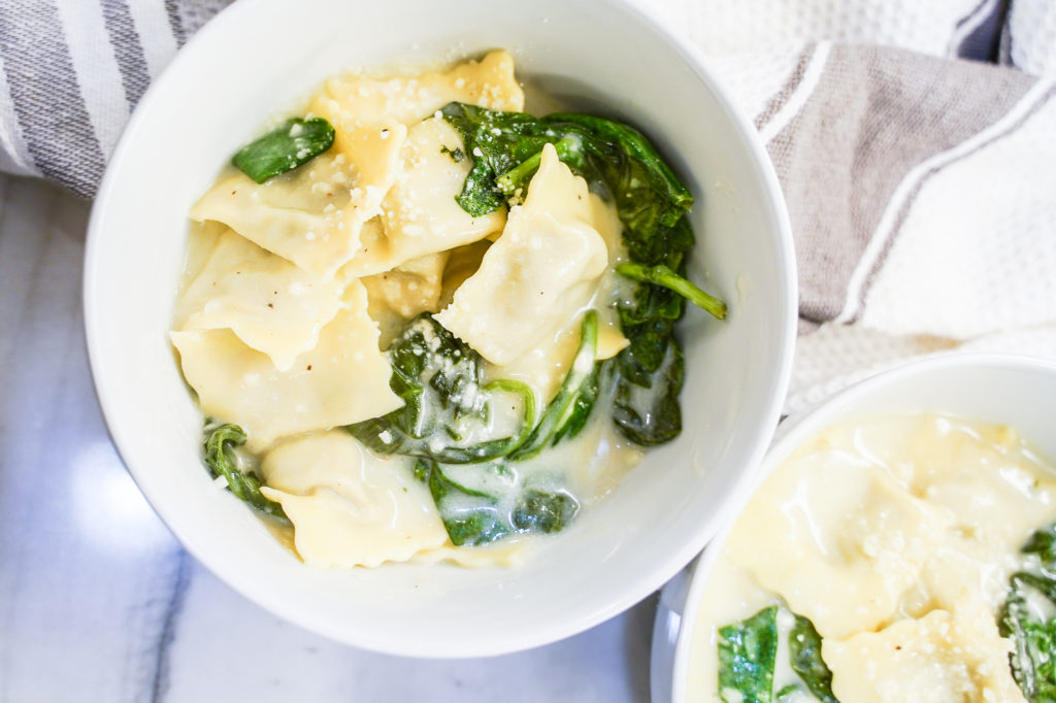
<question>What gripper opening do I need for the spinach stem at 673,285?</question>
<answer>0.004 meters</answer>
<question>What gripper opening do I need for the ravioli at 295,389?</question>
<answer>0.045 meters</answer>
<question>I need the length of the spinach stem at 673,285.</question>
<answer>0.026 meters</answer>
<question>Depth of the pasta dumpling at 531,269 from the viewer?</question>
<answer>0.328 meters</answer>
